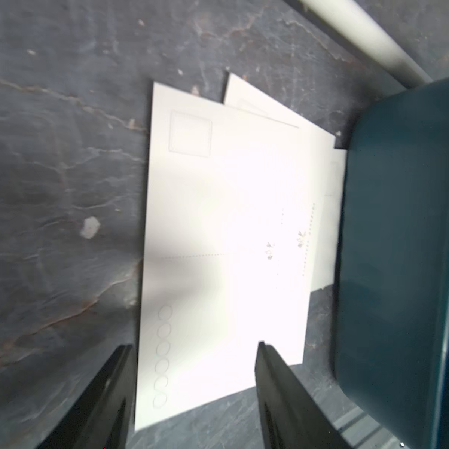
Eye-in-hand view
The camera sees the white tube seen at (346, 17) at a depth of 13.2 cm.
